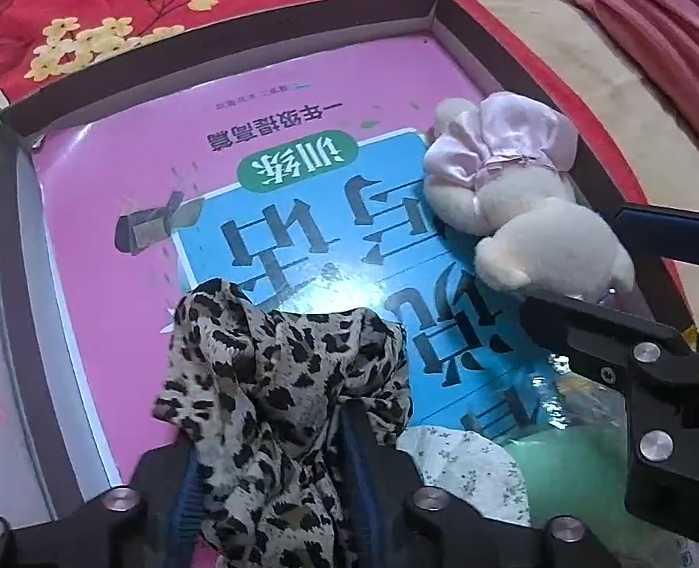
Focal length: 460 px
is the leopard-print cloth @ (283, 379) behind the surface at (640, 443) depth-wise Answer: Yes
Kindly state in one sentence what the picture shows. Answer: The picture shows black robotic grippers over a shallow box containing a book with Chinese writing, a plush toy and several pieces of fabric, including a leopard-print cloth.
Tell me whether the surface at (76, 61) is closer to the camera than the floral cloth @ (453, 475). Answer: No
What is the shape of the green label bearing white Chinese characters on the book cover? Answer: The green label is an elongated oval with rounded ends.
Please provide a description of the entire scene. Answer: A shallow, dark-rimmed box holds a pink and blue book cover with Chinese text, which appears upside down, along with a cream-coloured plush toy and some pieces of fabric. Black gripper parts enter from the bottom and the right, and a leopard-print cloth is situated between the lower ones. The box rests on fabric that includes a red area with yellow flowers and a cream area.
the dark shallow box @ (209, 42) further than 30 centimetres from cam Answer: No
